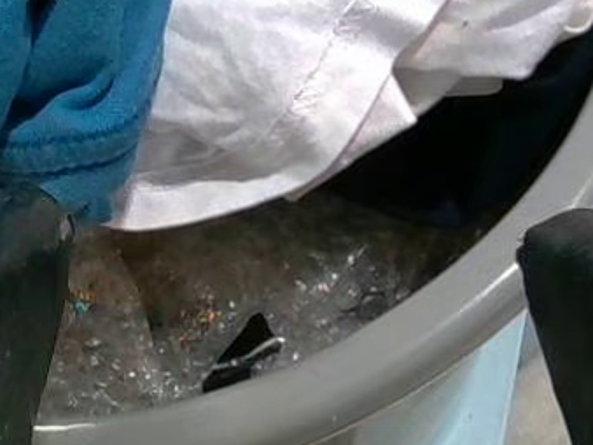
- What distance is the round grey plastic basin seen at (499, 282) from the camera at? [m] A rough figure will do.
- approx. 0.15 metres
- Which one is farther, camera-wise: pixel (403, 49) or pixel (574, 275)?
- pixel (403, 49)
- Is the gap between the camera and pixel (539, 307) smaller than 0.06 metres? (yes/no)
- no
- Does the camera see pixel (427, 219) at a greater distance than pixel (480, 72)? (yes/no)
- yes
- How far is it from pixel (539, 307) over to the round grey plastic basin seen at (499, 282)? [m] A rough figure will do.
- approx. 0.05 metres
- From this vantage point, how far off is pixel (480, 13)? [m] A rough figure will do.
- approx. 0.16 metres
